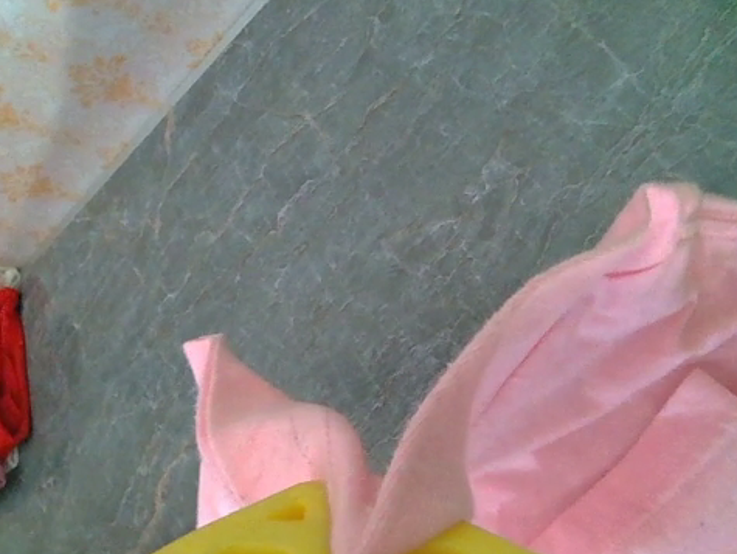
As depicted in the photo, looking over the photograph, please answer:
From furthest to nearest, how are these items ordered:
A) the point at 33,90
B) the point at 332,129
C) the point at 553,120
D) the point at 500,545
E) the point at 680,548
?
the point at 33,90
the point at 332,129
the point at 553,120
the point at 680,548
the point at 500,545

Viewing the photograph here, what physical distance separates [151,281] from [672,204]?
372mm

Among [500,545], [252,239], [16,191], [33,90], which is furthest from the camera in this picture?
[16,191]

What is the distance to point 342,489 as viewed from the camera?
0.085 meters

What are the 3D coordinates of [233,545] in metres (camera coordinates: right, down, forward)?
(-0.016, 0.031, 0.070)

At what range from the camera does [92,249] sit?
522 millimetres

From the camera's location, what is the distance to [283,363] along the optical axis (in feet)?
1.178

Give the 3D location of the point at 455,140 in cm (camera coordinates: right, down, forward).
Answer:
(4.3, -6.8, 30.7)

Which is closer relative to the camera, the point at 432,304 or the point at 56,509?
the point at 432,304

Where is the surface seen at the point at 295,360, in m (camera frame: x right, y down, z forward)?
(-0.043, 0.049, 0.353)

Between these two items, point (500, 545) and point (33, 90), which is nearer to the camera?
point (500, 545)

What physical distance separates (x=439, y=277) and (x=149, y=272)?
0.850 feet

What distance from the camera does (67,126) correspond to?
1.642 feet

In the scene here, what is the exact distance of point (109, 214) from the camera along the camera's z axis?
1.674 ft

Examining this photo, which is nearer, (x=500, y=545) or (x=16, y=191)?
(x=500, y=545)

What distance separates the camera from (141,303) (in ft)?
1.513

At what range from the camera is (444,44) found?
319mm

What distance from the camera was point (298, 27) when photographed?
1.286 feet

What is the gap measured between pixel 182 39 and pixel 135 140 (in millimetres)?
94

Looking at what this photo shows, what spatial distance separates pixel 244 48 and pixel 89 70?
13.4 cm

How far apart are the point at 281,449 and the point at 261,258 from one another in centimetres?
27.6

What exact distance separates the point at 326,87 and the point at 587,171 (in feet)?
0.570

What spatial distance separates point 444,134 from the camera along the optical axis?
0.311 m
